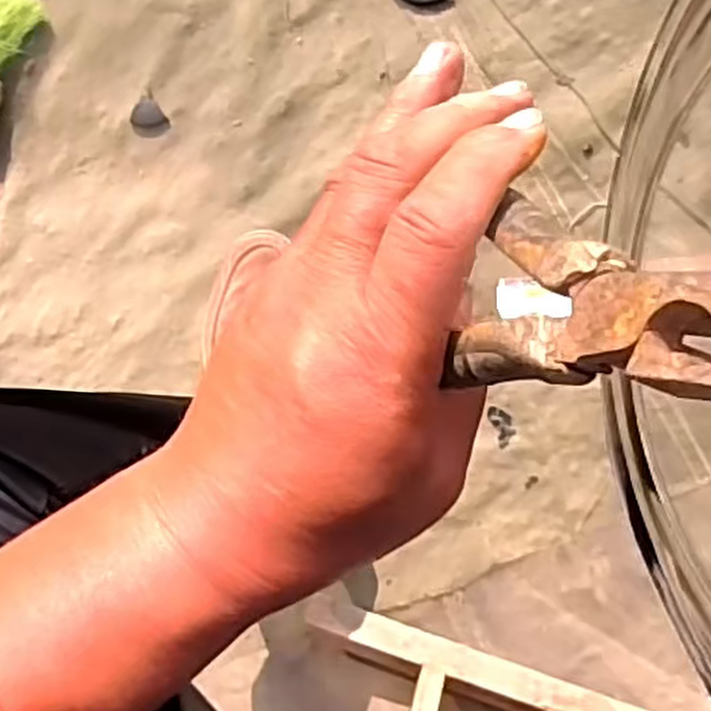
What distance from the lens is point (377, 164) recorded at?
8.66 inches

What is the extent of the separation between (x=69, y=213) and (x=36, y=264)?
0.058 m

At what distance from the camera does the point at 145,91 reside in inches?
27.41

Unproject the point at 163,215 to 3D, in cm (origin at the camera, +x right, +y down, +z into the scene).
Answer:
(-17.3, -12.6, 71.9)

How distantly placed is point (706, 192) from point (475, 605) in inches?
14.98

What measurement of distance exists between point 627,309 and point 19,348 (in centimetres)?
69.3

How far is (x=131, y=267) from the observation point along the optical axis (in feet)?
2.397

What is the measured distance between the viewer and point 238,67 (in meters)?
0.682

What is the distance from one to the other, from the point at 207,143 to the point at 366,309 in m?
0.536

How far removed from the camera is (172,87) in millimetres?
693

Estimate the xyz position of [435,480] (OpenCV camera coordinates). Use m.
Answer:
(0.022, 0.035, 0.235)

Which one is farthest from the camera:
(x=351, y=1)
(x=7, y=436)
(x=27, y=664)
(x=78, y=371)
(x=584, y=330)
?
(x=78, y=371)

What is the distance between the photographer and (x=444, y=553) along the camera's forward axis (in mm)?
711

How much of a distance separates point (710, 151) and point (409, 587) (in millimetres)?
424

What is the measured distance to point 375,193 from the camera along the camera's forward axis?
21.9 centimetres

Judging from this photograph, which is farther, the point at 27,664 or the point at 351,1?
the point at 351,1

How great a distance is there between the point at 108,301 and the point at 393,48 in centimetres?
33.9

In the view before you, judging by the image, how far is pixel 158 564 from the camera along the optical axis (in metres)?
0.230

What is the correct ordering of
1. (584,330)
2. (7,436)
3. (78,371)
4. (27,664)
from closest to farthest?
(584,330) < (27,664) < (7,436) < (78,371)

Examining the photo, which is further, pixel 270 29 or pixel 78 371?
pixel 78 371

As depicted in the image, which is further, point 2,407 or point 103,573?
point 2,407

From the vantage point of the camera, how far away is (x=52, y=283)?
0.743 meters

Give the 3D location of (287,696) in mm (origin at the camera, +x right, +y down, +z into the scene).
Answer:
(-61, 300, 739)
